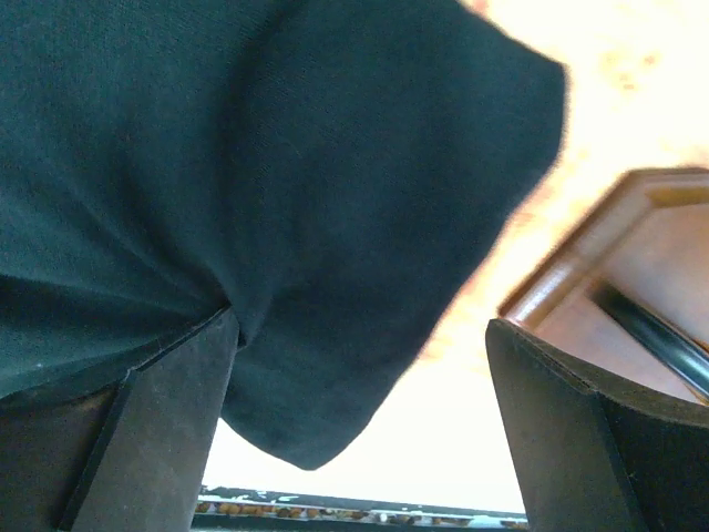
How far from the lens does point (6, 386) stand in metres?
0.160

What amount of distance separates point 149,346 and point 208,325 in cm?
2.1

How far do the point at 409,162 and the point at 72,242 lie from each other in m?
0.120

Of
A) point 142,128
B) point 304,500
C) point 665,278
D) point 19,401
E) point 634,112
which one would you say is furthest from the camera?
point 304,500

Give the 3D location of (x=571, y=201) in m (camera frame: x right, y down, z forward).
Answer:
(0.097, -0.032, 0.200)

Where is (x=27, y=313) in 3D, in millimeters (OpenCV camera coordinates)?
(-118, 15, 151)

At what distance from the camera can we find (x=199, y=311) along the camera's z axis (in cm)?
16.3

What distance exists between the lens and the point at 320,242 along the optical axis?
6.58 inches

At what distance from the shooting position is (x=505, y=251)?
8.06 inches

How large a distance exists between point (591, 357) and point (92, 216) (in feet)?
0.815

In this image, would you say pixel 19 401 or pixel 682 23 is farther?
pixel 682 23

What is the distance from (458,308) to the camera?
214 mm

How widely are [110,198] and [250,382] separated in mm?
93

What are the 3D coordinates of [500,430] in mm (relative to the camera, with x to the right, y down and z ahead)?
(90, 104, 278)

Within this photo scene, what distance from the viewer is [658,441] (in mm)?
62

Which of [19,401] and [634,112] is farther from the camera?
[634,112]

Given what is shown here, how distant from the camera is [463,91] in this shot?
157mm

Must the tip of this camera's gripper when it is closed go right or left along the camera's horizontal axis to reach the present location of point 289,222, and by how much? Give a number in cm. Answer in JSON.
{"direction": "left", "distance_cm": 2.6}

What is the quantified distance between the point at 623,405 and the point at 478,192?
115 mm

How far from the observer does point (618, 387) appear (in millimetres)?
87

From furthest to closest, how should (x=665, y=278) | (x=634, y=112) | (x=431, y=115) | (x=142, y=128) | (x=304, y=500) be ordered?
(x=304, y=500)
(x=665, y=278)
(x=634, y=112)
(x=431, y=115)
(x=142, y=128)

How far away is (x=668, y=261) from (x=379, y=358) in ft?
0.505

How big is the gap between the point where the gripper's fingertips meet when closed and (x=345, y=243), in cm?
3.6

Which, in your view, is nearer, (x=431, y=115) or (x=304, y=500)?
(x=431, y=115)

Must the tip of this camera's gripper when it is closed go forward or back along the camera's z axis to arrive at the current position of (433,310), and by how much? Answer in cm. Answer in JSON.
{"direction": "forward", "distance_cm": 5.3}

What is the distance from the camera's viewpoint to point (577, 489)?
0.280 feet

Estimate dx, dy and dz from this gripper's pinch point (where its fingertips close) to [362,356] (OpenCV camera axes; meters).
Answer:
(0.001, 0.021, 0.049)
